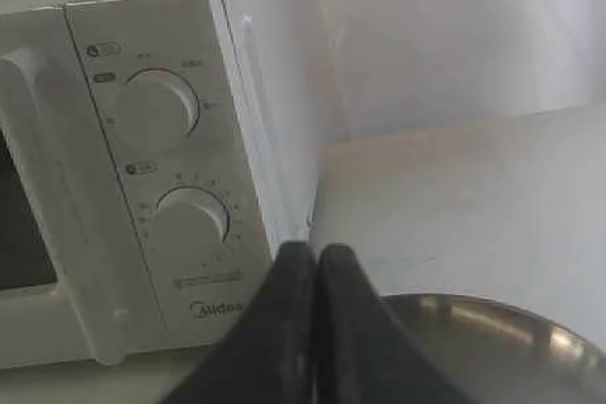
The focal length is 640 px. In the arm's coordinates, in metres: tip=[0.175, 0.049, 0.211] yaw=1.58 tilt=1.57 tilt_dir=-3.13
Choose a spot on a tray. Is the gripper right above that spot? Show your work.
Tray: pixel (526, 371)
Where the gripper would land: below the image
Offset right in the image ≈ 0.080 m
Offset up in the image ≈ 0.203 m
Image right, in the arm's axes = (cos(yaw), sin(yaw)) = (cos(1.58), sin(1.58)) = (-0.009, 1.000)
Image up, in the arm's axes = (-sin(yaw), cos(yaw)) = (-1.000, -0.009)
Move = offset right × image right + offset up × image up = 0.080 × (-0.009, 1.000) + 0.203 × (-1.000, -0.009) = (-0.204, 0.078) m
Target = tip + move = (0.175, 0.049) + (-0.204, 0.078) = (-0.029, 0.127) m
Distance to move = √((-0.204)² + 0.078²) = 0.218 m
Lined up (within 0.02 m)? 0.218 ≥ 0.02, so no
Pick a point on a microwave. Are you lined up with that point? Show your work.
Microwave: pixel (160, 163)
Where the gripper would land: below the image
Offset right in the image ≈ -0.106 m
Offset up in the image ≈ 0.254 m
Image right, in the arm's axes = (cos(yaw), sin(yaw)) = (cos(1.58), sin(1.58)) = (-0.009, 1.000)
Image up, in the arm's axes = (-sin(yaw), cos(yaw)) = (-1.000, -0.009)
Move = offset right × image right + offset up × image up = -0.106 × (-0.009, 1.000) + 0.254 × (-1.000, -0.009) = (-0.253, -0.108) m
Target = tip + move = (0.175, 0.049) + (-0.253, -0.108) = (-0.078, -0.059) m
Distance to move = √((-0.253)² + (-0.108)²) = 0.275 m
Lined up (within 0.02 m)? 0.275 ≥ 0.02, so no
